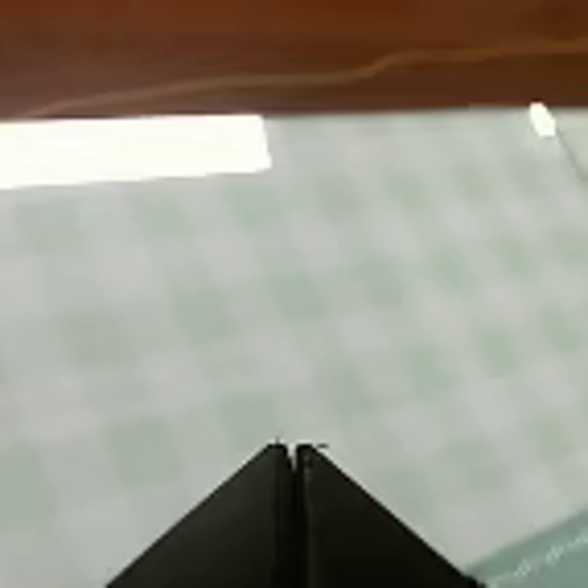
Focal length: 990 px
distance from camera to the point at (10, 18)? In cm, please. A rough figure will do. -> It's 65 centimetres away.
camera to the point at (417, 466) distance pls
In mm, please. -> The camera is 633 millimetres from the point at (417, 466).
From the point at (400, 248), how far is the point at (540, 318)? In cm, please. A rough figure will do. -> About 13 centimetres, straight-line.
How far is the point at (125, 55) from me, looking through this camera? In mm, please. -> It's about 687 millimetres away.
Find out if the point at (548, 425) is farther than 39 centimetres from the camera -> Yes.
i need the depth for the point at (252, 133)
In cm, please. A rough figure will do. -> 71 centimetres from the camera.
